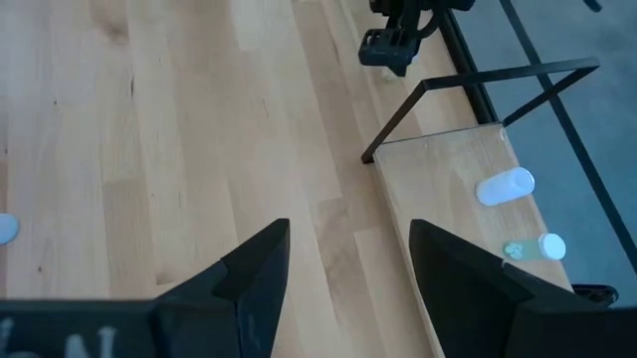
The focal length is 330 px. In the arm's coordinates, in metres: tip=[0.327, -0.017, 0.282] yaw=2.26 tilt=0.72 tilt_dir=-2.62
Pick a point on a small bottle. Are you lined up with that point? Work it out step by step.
Small bottle: at (544, 248)
Spot straight below the gripper: (288, 277)
Offset right in the picture ≈ 0.261 m
Offset up in the picture ≈ 0.027 m
Picture right, in the arm's axes = (cos(yaw), sin(yaw)) = (cos(2.26), sin(2.26)) = (-0.636, 0.772)
Picture up, in the arm's axes = (-sin(yaw), cos(yaw)) = (-0.772, -0.636)
Move = offset right × picture right + offset up × picture up = 0.261 × (-0.636, 0.772) + 0.027 × (-0.772, -0.636) = (-0.187, 0.184) m
Goal = tip + move = (0.327, -0.017) + (-0.187, 0.184) = (0.140, 0.167) m
Length of the move = √((-0.187)² + 0.184²) = 0.262 m
Lined up (within 0.02 m)? 0.262 ≥ 0.02, so no
